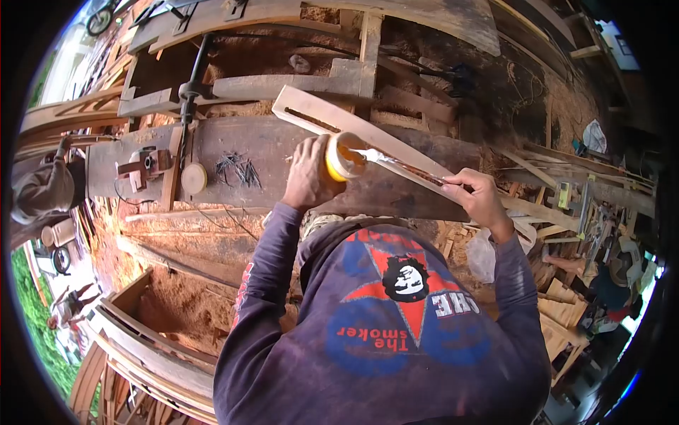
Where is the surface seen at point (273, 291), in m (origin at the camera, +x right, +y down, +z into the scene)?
(-0.127, 0.138, 0.375)

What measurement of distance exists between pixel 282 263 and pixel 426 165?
0.442 metres

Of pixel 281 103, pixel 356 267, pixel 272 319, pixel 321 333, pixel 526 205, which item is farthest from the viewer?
pixel 526 205

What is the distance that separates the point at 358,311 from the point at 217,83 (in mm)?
714

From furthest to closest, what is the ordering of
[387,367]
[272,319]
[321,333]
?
[272,319] → [321,333] → [387,367]

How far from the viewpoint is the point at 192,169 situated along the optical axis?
0.575 m

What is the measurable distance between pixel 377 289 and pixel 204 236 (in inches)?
61.24

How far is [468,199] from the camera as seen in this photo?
0.321m

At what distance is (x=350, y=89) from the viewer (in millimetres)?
544

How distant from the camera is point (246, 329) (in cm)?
26.3

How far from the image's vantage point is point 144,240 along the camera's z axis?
4.580ft

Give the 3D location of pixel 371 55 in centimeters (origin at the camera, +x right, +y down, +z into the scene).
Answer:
(8.9, -48.5, 51.5)

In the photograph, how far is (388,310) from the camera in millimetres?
261

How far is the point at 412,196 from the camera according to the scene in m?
0.666

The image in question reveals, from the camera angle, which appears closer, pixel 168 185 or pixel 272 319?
pixel 272 319

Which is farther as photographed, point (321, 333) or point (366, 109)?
point (366, 109)

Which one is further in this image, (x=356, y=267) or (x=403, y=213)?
(x=403, y=213)

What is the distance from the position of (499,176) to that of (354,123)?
1689 millimetres

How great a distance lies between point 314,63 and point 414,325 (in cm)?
140.7

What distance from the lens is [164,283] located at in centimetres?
137.9

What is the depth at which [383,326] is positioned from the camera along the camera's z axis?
232mm

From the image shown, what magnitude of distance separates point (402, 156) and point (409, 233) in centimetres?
21.5

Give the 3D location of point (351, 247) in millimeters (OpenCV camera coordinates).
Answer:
(19, 57, 405)
